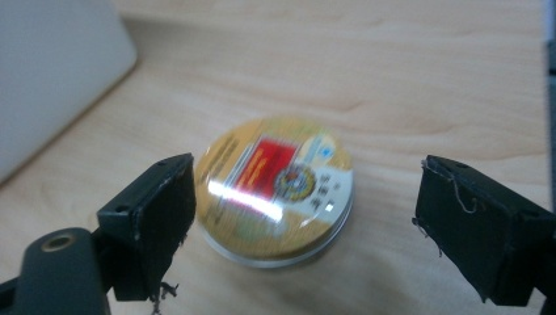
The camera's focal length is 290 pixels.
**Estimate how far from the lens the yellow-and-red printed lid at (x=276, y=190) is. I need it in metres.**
approximately 0.118 m

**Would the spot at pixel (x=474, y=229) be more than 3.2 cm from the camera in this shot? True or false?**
true

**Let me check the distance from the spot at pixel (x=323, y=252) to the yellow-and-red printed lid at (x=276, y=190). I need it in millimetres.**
approximately 34 mm

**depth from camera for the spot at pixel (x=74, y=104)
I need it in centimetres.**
approximately 19.2 cm

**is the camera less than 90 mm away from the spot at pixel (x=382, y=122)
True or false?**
false

